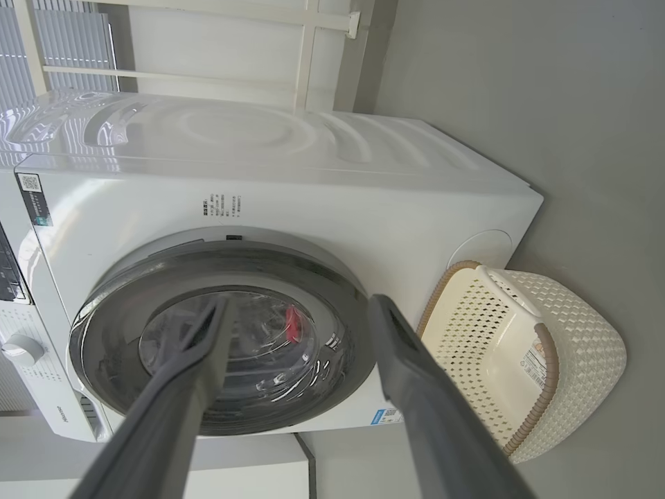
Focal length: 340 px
* **point x=284, y=408 depth value:** 655 millimetres
* **point x=529, y=314 vs point x=10, y=71 farther:** point x=10, y=71
* **depth at point x=312, y=348:** 629 millimetres
* **far object point x=564, y=256 vs point x=235, y=364:** point x=235, y=364
* **point x=62, y=104 distance to camera:** 565 millimetres
* **point x=312, y=348 to point x=284, y=408 straight line:** 148 millimetres
